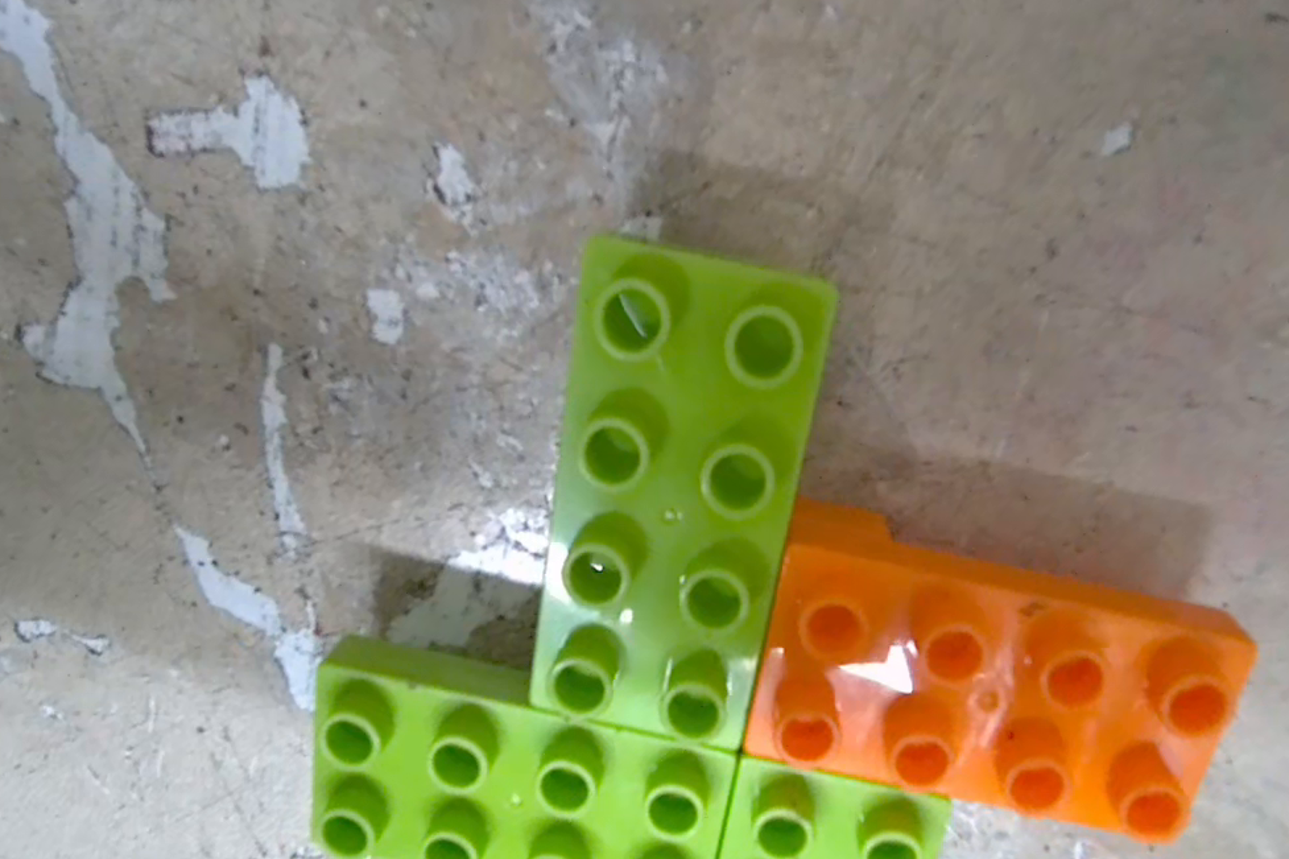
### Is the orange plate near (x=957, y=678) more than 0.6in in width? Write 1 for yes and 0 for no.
1

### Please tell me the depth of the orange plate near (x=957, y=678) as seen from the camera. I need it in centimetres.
11.9cm

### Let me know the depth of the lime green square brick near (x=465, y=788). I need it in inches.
5.2in

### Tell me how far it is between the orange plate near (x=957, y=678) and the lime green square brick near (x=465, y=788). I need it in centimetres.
7.2cm

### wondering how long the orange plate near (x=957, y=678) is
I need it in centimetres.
6.2cm

